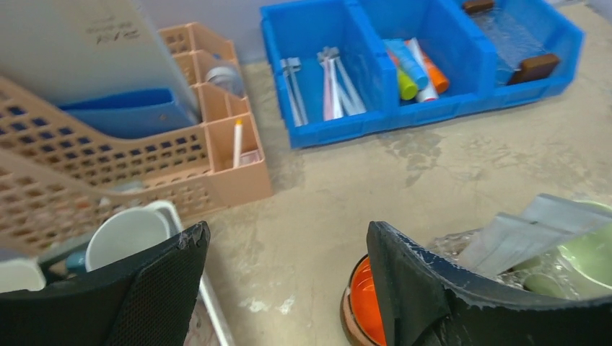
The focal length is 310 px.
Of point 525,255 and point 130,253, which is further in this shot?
point 130,253

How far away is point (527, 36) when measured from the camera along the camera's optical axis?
0.518 metres

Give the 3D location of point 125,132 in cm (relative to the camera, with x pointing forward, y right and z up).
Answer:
(38.0, -22.9, 5.4)

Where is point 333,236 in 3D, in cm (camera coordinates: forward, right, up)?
(41.5, 3.0, -8.0)

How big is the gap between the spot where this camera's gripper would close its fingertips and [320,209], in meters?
0.289

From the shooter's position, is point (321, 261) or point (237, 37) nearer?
point (321, 261)

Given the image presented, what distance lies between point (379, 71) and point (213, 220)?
0.310 m

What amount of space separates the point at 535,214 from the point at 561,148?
339 millimetres

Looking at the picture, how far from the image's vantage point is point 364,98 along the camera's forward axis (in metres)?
0.515

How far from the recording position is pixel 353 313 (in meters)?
0.260

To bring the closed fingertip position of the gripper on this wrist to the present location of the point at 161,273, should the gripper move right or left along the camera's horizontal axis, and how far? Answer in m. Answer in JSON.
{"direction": "left", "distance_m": 0.040}

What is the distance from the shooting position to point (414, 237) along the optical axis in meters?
0.410

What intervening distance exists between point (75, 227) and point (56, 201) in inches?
2.28

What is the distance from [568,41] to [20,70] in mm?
699

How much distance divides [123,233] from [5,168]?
113 millimetres

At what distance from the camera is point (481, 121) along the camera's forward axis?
0.513 m

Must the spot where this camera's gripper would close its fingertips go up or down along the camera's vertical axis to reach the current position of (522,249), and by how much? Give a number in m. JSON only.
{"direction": "down", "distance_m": 0.032}

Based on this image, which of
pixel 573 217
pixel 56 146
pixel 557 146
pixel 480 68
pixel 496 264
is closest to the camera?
pixel 573 217

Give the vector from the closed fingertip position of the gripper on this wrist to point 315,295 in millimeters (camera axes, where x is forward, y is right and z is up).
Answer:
(227, 14, -120)

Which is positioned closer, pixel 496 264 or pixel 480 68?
pixel 496 264

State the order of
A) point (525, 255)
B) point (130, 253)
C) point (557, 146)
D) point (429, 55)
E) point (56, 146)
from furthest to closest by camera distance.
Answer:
point (429, 55) → point (557, 146) → point (56, 146) → point (130, 253) → point (525, 255)

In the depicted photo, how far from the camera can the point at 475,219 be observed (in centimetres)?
42.1

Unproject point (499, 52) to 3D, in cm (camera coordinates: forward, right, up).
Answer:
(49.9, 30.6, 20.0)

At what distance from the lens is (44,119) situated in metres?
0.331

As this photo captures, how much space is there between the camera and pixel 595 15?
0.661 metres

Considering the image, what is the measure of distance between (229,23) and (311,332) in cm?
52.0

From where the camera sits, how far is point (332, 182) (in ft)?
1.505
